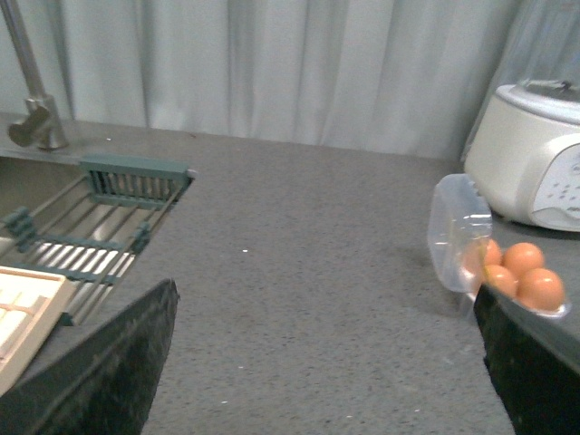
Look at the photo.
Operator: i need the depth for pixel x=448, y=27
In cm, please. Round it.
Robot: Approximately 61 cm.
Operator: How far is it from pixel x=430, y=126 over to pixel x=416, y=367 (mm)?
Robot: ~524 mm
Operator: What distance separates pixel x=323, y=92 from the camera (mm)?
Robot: That's 696 mm.
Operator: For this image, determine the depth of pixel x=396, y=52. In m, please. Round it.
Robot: The depth is 0.64 m.
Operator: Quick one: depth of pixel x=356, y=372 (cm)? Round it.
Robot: Approximately 31 cm.
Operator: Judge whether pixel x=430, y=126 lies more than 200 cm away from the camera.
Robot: no
